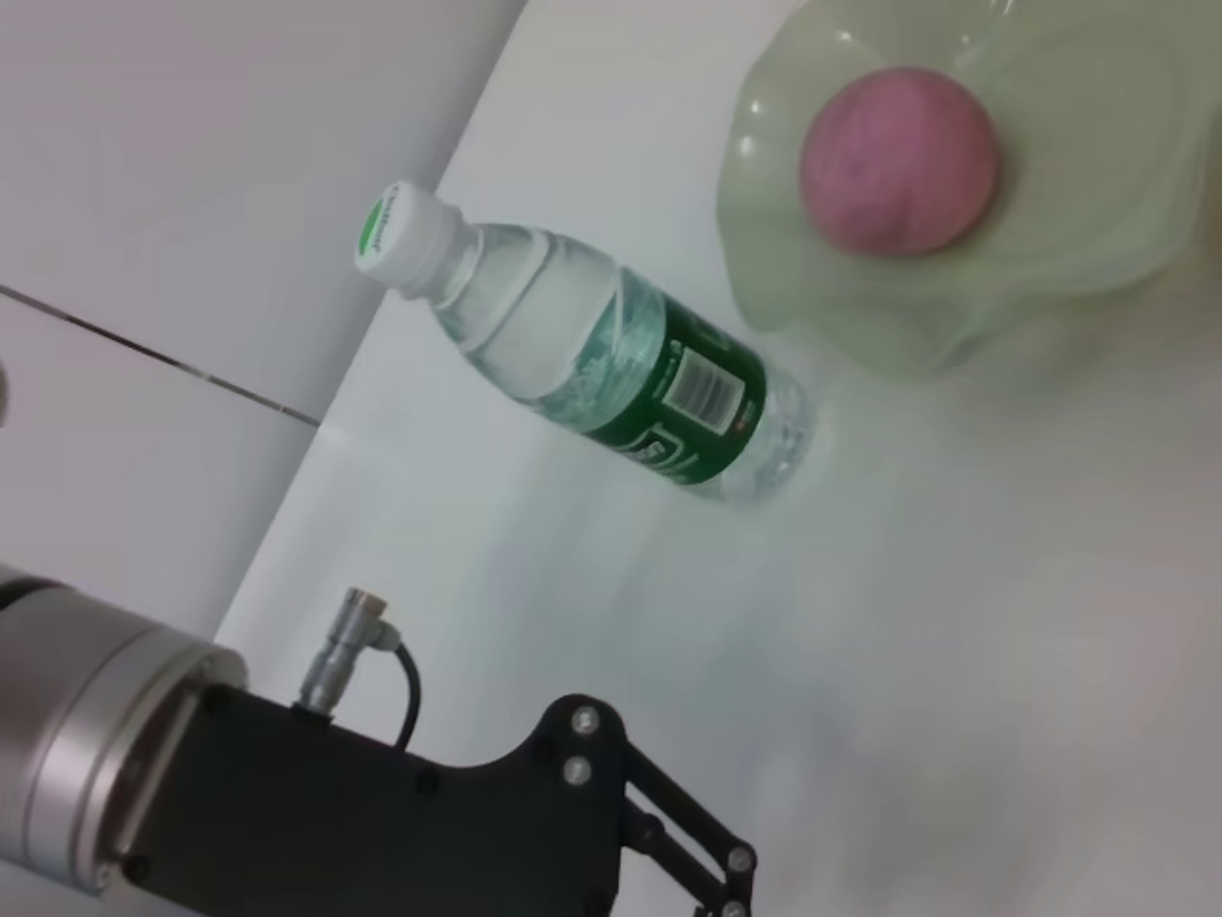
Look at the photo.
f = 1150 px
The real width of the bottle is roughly 5.7 cm.
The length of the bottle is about 18.0 cm.
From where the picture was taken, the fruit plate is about 38.1 cm away.
